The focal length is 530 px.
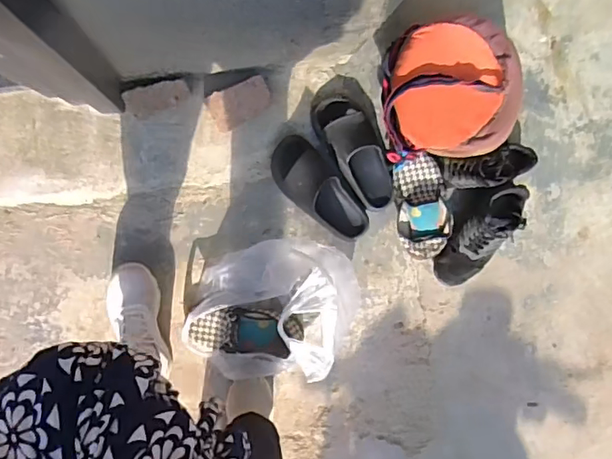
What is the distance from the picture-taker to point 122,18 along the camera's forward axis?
0.629m

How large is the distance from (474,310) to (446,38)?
1.794ft

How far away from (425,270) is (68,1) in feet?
2.584

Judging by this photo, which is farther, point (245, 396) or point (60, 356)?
point (245, 396)

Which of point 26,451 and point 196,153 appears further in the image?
point 196,153

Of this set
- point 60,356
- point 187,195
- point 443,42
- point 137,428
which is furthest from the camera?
point 187,195

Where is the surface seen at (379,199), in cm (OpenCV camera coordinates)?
(14.4, -5.8, 103.7)

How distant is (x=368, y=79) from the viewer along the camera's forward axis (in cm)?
104.5

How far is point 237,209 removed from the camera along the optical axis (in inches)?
40.58

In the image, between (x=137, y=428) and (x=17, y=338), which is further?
(x=17, y=338)

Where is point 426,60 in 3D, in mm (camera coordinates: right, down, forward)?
(208, -294, 921)

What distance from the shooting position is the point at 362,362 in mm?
1089

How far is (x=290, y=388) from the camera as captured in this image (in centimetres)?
106.2

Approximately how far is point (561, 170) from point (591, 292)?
27.3 cm

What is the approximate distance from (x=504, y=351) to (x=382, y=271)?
0.321 meters

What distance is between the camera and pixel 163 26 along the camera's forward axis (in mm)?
690

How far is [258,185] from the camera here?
1.028 m

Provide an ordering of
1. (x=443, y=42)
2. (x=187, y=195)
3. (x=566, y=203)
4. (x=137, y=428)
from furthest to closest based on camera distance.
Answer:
1. (x=566, y=203)
2. (x=187, y=195)
3. (x=443, y=42)
4. (x=137, y=428)

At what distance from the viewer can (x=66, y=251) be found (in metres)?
0.987

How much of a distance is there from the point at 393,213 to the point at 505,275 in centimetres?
28.0

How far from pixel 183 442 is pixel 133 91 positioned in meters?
0.684

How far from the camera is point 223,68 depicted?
0.918 metres

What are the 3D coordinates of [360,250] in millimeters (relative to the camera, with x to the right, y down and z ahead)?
(109, 42, 1065)
